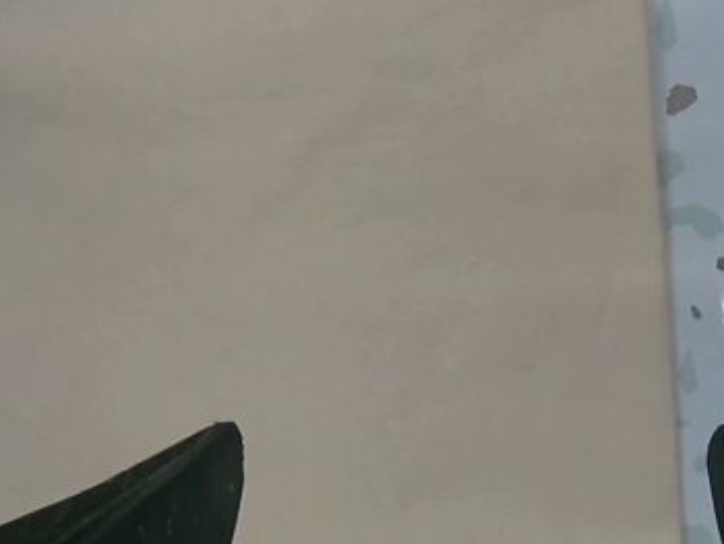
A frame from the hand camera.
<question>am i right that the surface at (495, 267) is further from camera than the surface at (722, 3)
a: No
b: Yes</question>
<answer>b</answer>
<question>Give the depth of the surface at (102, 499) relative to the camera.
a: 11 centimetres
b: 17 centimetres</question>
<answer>a</answer>
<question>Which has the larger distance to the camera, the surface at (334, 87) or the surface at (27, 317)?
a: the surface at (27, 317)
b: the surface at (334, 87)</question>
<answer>a</answer>
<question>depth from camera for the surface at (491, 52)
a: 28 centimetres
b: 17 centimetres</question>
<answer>a</answer>
